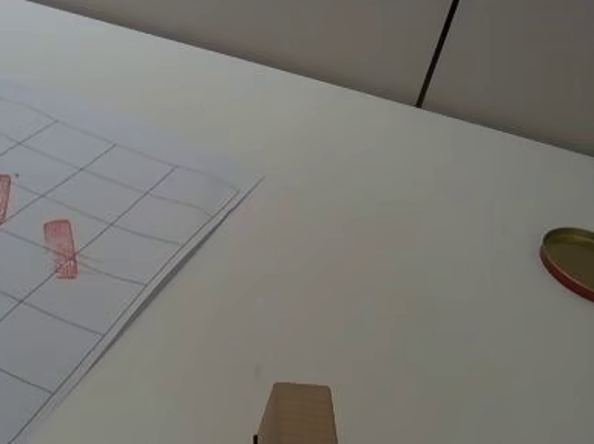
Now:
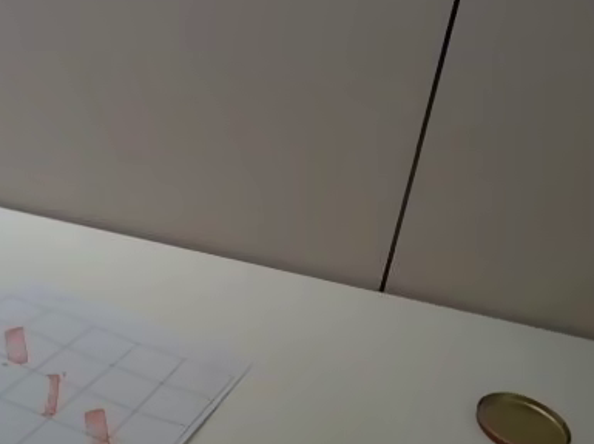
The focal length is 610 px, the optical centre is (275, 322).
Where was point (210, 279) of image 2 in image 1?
[209, 78]
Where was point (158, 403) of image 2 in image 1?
[141, 217]
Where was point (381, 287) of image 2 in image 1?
[419, 102]
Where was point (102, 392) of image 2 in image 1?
[67, 200]
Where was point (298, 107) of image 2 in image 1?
out of view
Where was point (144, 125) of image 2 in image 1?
out of view
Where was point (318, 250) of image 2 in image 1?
[344, 51]
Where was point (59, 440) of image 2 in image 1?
[8, 255]
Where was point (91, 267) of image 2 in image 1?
[55, 52]
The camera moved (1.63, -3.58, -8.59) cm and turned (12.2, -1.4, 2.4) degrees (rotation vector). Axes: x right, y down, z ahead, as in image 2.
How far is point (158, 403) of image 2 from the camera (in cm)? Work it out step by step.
Same point in image 1: (141, 217)
Lens distortion: small
With the camera's turn undone = (141, 217) rotated by (-12.2, 1.4, -2.4) degrees = (157, 353)
Disparity in y = 353 - 403 = -50 px
Pixels from centre = 353 - 322 = 31 px
Depth = (focal length × move down - pixels from centre × move ahead) / disparity = (610 × (-3.58) - 31 × (-8.59)) / (-50) = (-2183.8 - (-266.29)) / (-50) = -1917.51 / (-50) = 38.4 cm
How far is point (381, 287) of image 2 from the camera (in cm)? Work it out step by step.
Same point in image 1: (419, 102)
Lens distortion: small
With the camera's turn undone = (419, 102) rotated by (-12.2, 1.4, -2.4) degrees = (421, 234)
Disparity in y = 234 - 287 = -53 px
Pixels from centre = 234 - 322 = -88 px
Depth = (focal length × move down - pixels from centre × move ahead) / disparity = (610 × (-3.58) - (-88) × (-8.59)) / (-53) = (-2183.8 - 755.92) / (-53) = -2939.72 / (-53) = 55.5 cm
